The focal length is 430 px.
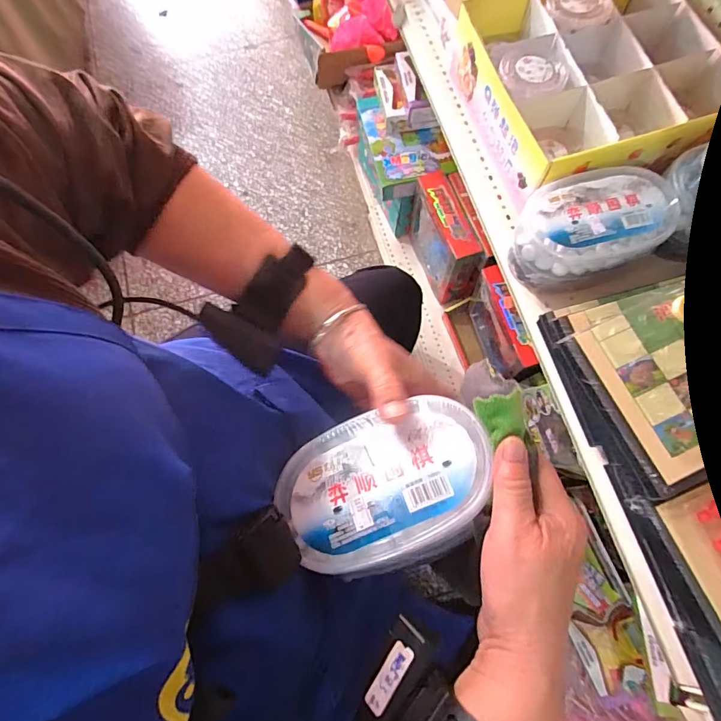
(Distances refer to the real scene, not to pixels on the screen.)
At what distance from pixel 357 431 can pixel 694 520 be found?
0.28m

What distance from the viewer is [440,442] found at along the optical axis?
0.28 m

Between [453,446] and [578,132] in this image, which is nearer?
[453,446]

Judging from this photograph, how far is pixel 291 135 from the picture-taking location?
131.1 centimetres

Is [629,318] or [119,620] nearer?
[119,620]

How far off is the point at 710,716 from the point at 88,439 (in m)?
0.55

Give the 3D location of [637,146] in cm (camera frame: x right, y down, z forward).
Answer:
(29.1, -22.5, 45.1)

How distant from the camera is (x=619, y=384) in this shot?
35.7 centimetres

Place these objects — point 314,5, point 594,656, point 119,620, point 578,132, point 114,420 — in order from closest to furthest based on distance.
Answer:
1. point 119,620
2. point 114,420
3. point 578,132
4. point 594,656
5. point 314,5

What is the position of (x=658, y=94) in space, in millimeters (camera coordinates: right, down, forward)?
(335, -299, 482)

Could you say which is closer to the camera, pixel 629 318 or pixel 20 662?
pixel 20 662

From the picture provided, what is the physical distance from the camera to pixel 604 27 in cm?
49.9

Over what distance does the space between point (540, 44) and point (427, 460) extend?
50.0 centimetres

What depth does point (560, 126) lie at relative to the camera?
50.4cm

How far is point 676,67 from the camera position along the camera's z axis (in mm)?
482

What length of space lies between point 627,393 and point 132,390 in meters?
0.36

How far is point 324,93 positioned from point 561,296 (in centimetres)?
116.4

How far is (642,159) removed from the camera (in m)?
0.47

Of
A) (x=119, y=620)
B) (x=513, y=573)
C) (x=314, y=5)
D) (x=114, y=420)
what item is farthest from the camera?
(x=314, y=5)

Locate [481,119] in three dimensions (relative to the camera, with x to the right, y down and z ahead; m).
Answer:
(0.151, -0.300, 0.533)

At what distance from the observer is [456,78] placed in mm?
570

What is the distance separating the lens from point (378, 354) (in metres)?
0.30

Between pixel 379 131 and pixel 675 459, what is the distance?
82.4 cm
